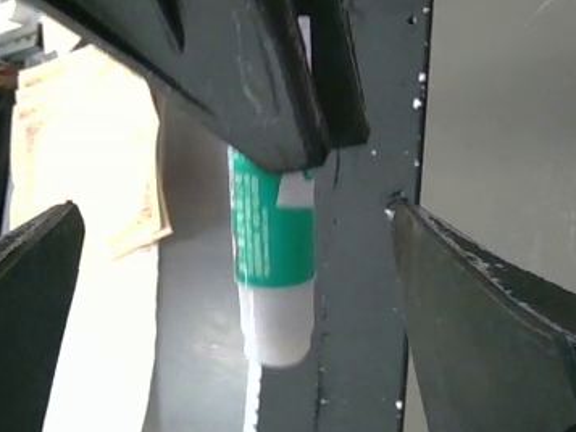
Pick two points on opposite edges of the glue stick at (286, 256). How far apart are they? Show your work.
Actual size ≈ 1.8 cm
Opposite edges: (235, 258), (315, 256)
Apparent size = √((315 − 235)² + (258 − 256)²) = 80 px
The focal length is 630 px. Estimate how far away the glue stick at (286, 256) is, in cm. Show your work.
Distance from the camera = focal length × actual size / apparent size = 630 × 1.8 / 80 = 14.2 cm
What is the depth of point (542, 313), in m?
0.09
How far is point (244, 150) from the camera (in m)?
0.13
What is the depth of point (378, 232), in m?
0.41
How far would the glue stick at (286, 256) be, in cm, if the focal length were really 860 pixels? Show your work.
Distance from the camera = focal length × actual size / apparent size = 860 × 1.8 / 80 = 19.4 cm
